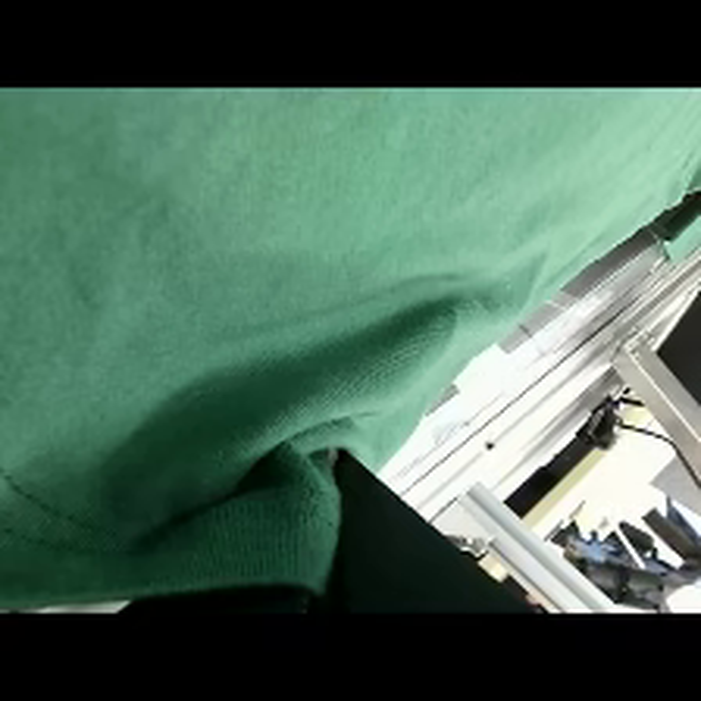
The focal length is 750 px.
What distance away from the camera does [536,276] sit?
10.96 inches

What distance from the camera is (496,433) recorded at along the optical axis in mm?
461

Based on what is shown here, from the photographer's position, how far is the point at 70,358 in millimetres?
121

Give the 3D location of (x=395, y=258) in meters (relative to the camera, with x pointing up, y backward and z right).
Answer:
(0.026, -0.186, 0.017)

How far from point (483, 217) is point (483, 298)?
3.3cm

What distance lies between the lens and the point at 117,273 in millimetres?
117

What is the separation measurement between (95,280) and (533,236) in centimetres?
17.9

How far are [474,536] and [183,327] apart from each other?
31.0 centimetres

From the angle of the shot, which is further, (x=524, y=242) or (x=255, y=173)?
(x=524, y=242)

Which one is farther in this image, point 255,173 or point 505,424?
point 505,424

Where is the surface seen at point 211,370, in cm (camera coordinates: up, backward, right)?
(-0.2, -14.5, -2.2)

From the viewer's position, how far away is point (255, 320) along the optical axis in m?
0.150

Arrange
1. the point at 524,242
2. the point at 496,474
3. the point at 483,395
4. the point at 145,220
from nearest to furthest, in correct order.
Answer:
the point at 145,220
the point at 524,242
the point at 483,395
the point at 496,474

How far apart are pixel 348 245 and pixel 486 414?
289mm

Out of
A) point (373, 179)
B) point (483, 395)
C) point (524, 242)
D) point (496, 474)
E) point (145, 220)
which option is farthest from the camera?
point (496, 474)

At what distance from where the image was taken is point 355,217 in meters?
0.159

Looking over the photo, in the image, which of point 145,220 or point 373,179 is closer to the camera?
point 145,220

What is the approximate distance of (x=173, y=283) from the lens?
127 mm

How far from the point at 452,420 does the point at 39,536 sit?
273 millimetres

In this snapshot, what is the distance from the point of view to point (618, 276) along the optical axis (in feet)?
1.398

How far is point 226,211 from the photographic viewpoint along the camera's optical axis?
0.126 m

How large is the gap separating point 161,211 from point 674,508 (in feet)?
9.668

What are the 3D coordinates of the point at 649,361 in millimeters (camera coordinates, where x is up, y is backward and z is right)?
(1, -512, 220)
